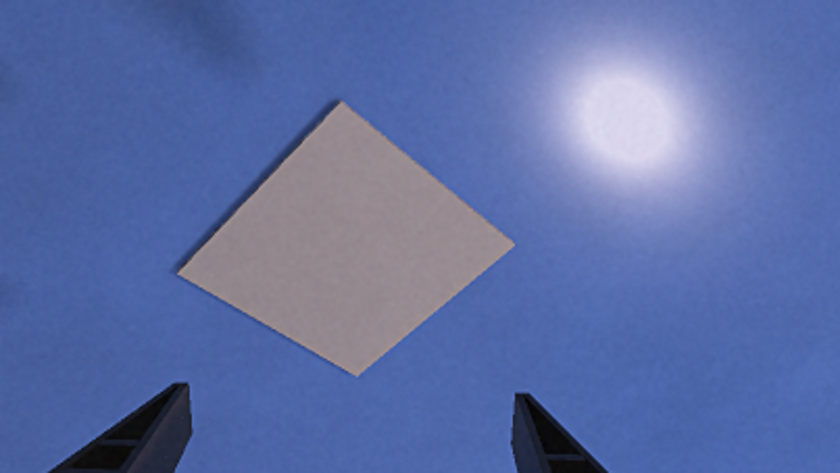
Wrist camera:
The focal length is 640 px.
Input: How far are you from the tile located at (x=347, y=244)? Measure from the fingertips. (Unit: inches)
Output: 3.6 inches
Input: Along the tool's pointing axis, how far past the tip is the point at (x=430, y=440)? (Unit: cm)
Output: 13.3 centimeters
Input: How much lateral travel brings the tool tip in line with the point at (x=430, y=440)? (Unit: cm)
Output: 2.5 centimeters to the right
